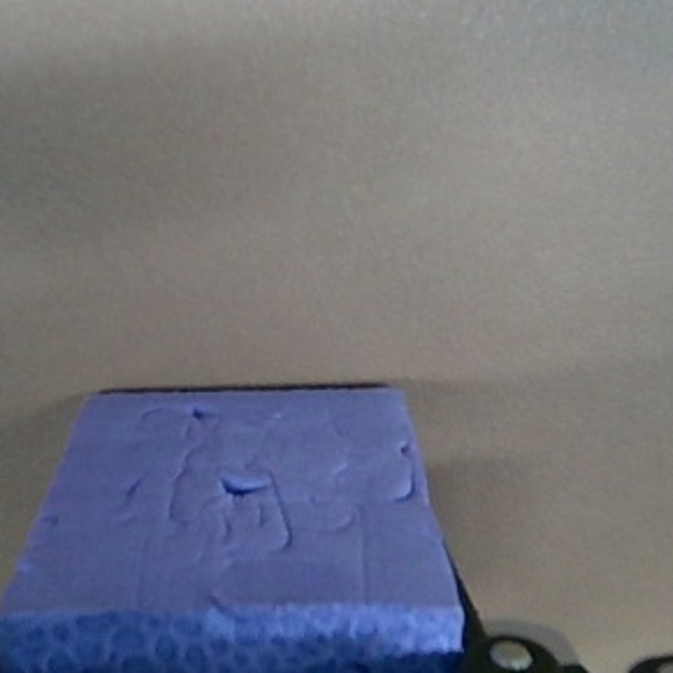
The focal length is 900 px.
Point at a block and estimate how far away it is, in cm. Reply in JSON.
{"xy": [230, 616], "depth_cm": 10.9}
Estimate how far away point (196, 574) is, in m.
0.115
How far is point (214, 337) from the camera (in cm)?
16.7
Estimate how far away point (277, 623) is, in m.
0.109
